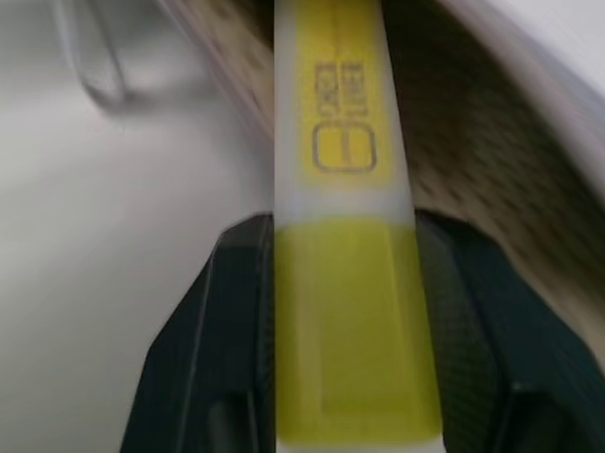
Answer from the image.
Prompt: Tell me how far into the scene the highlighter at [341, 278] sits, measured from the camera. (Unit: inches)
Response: 3.3 in.

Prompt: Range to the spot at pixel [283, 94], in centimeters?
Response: 10.4 cm.

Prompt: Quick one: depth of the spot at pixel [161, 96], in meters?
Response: 0.175 m.

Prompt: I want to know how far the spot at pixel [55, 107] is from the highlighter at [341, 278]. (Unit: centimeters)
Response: 12.4 cm.

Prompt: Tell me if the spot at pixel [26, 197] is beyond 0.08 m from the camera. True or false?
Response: True.

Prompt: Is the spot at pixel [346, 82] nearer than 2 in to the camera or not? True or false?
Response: False.

